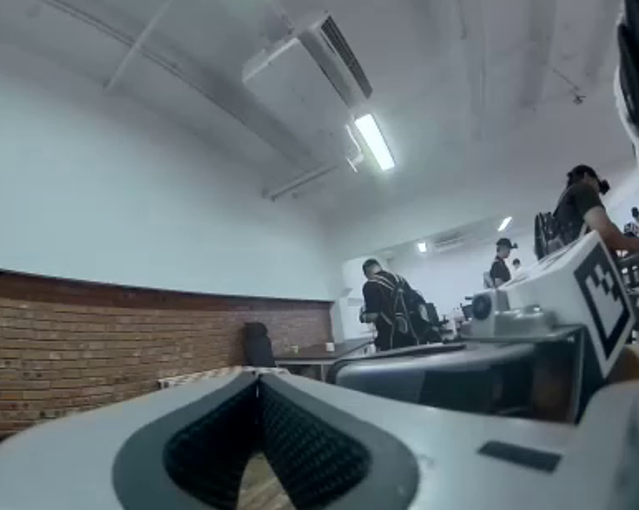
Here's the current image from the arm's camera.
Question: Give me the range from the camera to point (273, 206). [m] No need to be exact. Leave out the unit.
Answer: 3.4

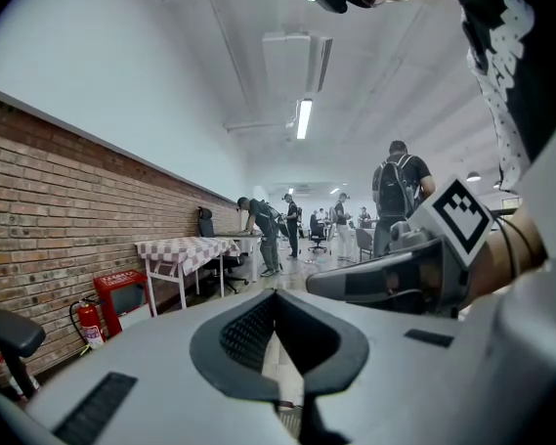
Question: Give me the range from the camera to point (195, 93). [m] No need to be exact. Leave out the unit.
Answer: 1.4

